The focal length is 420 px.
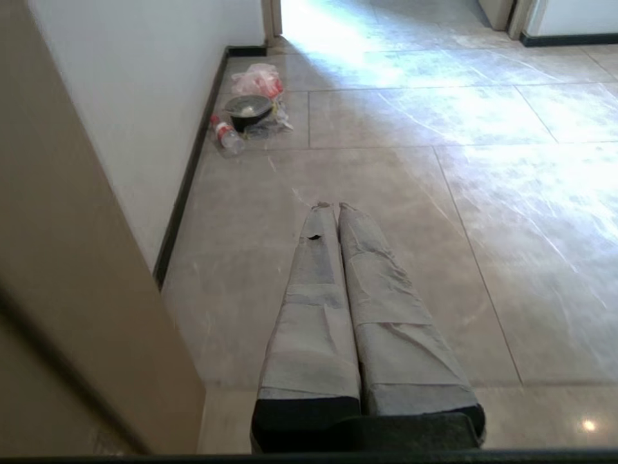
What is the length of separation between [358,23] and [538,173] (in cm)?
138.5

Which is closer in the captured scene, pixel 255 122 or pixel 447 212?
pixel 447 212

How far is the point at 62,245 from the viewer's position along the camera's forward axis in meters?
0.315

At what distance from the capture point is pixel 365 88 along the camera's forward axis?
1696 mm

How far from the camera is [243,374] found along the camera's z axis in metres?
0.833

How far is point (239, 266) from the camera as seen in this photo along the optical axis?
1036mm

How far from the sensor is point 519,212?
115.8 centimetres

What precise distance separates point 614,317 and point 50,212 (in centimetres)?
106.6

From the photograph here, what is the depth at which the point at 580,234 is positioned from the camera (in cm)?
109.4

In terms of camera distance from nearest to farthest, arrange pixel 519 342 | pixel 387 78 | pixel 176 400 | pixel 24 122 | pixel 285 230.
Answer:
pixel 24 122 → pixel 176 400 → pixel 519 342 → pixel 285 230 → pixel 387 78

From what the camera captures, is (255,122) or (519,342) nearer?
(519,342)

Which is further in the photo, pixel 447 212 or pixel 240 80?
pixel 240 80

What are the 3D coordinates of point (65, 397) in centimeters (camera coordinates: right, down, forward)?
(-17.5, 11.8, 29.4)

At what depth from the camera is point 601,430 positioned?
2.458 feet

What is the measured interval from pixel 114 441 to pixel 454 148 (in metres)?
1.288

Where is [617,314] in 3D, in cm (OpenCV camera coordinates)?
(66.9, 17.9, 92.2)

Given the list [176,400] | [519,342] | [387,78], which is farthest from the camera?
[387,78]

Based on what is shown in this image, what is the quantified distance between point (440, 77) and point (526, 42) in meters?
0.542

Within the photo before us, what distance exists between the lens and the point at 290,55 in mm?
1959

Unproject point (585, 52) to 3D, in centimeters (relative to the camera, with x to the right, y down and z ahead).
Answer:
(122.6, -79.6, 189.8)

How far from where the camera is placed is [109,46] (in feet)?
2.522

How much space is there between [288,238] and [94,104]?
55.4 centimetres

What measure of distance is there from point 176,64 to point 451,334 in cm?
100.1
